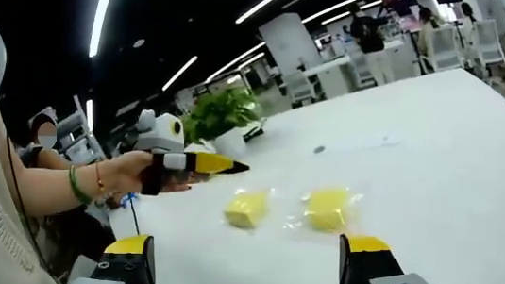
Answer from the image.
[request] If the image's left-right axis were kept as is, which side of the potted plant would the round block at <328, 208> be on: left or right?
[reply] right
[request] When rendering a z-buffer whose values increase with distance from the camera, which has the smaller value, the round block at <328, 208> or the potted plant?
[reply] the round block
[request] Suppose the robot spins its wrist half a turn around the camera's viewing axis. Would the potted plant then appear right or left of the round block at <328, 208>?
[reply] right
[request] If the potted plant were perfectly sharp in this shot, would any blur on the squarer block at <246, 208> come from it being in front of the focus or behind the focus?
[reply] in front of the focus
